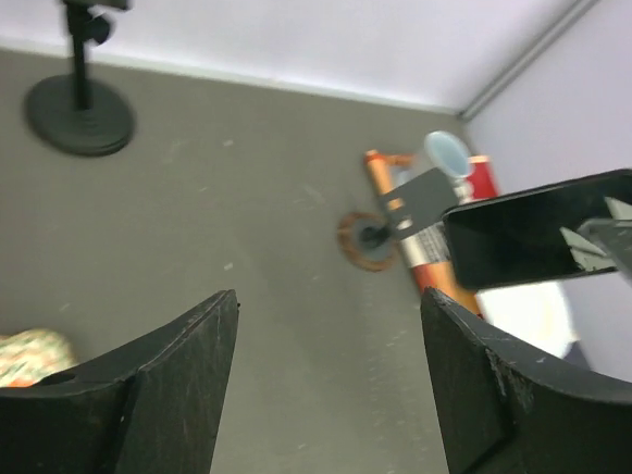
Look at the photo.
- Find the depth of the spot at pixel (157, 425).
- roughly 83 millimetres
- What's the camera's distance to the spot at pixel (561, 176)?
- roughly 798 millimetres
- How far off is the spot at pixel (366, 181) from whoever took this picture?
- roughly 678 millimetres
- If you measured straight from the spot at pixel (251, 233) to the spot at pixel (222, 84) with a ruler, what would you get?
- roughly 252 millimetres
- How far off is the spot at pixel (412, 337) from whoever took this picture?
- roughly 568 millimetres
- I want to know how far the spot at pixel (35, 44) is from the camera.
- roughly 530 millimetres
- Is the separation between the spot at pixel (222, 84) and the camera under 420 millimetres? True or false?
- false
